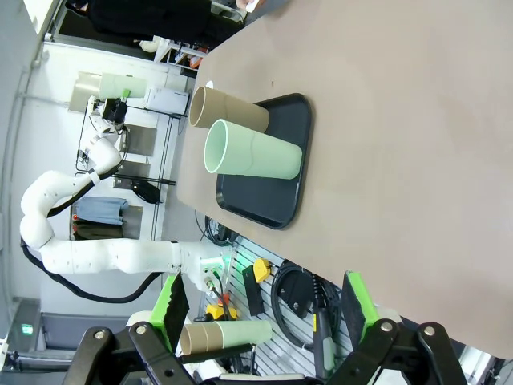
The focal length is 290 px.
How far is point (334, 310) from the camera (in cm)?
58.2
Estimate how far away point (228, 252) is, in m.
1.00
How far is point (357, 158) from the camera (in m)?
0.41
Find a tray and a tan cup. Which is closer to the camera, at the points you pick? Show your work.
Tray: pixel (268, 200), depth ~ 59.3 cm
Tan cup: pixel (211, 104), depth ~ 53.1 cm
Comparison: 53.1 < 59.3
Closer to the camera: tan cup
